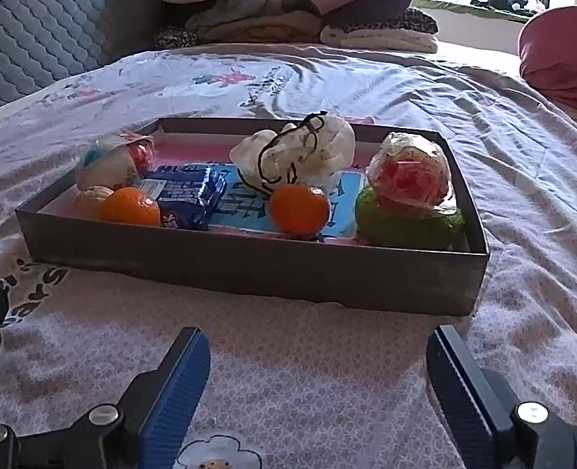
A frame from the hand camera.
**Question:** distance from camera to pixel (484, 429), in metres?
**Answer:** 0.07 m

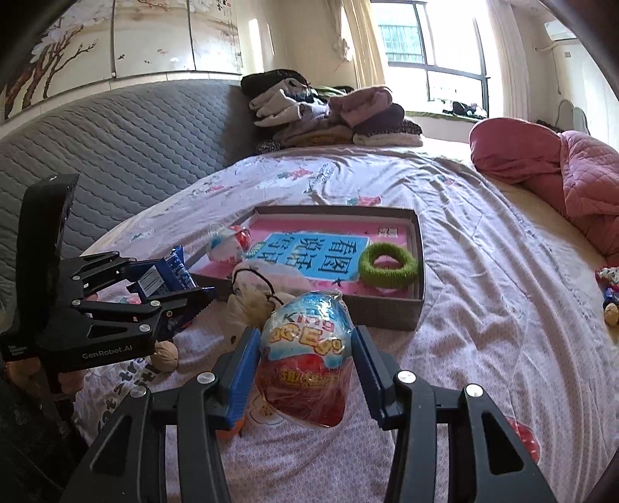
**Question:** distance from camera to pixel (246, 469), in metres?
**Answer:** 0.12 m

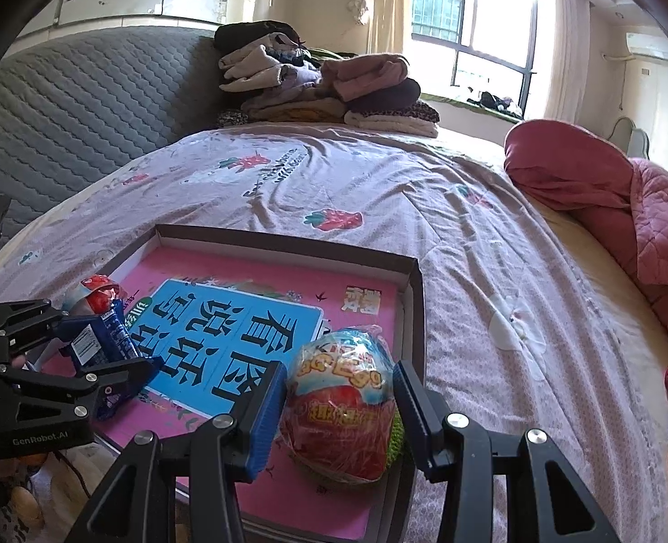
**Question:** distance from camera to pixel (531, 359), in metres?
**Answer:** 0.18 m

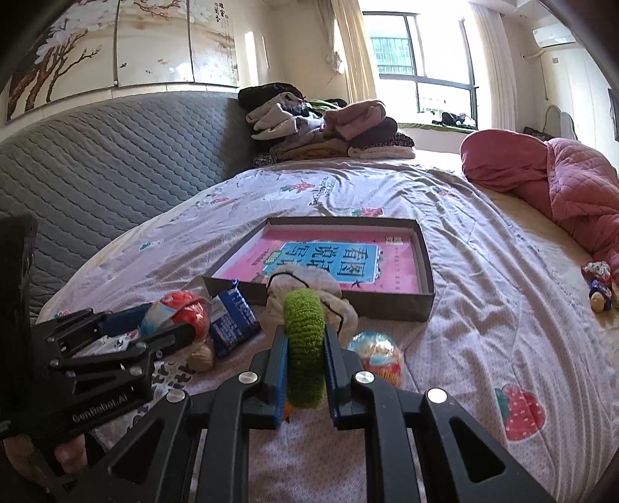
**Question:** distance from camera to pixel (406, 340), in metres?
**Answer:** 0.22 m

